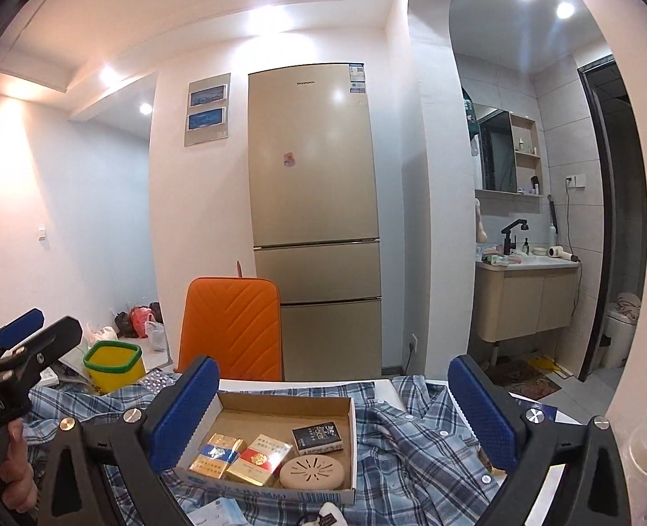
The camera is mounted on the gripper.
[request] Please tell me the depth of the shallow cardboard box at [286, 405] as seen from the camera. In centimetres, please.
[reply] about 40.6 cm
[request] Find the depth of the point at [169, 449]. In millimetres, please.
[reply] about 60 mm
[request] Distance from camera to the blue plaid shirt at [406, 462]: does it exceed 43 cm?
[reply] nope
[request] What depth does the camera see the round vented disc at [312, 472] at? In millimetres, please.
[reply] about 263 mm
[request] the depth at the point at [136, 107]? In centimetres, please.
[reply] about 195.2 cm
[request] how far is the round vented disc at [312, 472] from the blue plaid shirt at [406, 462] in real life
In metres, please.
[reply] about 0.120 m
